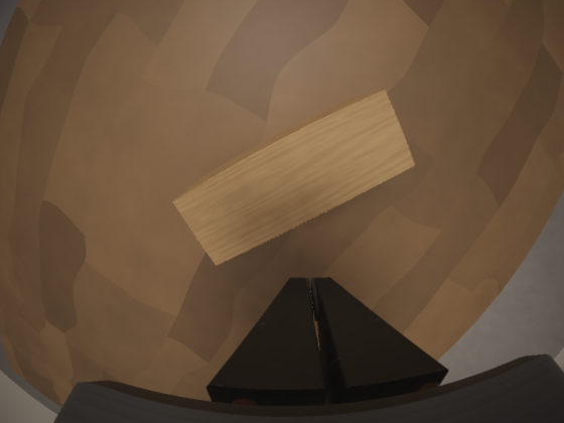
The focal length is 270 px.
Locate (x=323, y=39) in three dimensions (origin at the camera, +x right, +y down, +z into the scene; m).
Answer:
(0.025, -0.105, 0.138)

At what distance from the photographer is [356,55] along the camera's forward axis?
0.141 meters

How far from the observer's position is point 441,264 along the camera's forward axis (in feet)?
0.635

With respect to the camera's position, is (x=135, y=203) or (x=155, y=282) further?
(x=155, y=282)

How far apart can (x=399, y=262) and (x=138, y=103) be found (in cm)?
22.1

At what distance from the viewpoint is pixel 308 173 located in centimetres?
11.1

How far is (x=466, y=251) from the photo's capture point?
0.191 m

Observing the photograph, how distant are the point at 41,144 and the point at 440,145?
31.1 centimetres

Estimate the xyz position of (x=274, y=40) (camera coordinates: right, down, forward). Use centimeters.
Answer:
(-0.5, -10.3, 13.8)

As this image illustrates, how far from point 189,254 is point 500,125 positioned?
0.862 ft

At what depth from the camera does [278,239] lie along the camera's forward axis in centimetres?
18.1

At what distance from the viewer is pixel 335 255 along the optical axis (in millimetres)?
187

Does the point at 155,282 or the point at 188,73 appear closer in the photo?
the point at 188,73

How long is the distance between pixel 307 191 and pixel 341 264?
3.74 inches

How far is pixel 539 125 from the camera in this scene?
152mm

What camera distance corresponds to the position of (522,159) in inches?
6.41

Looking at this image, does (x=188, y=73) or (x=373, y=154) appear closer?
(x=373, y=154)
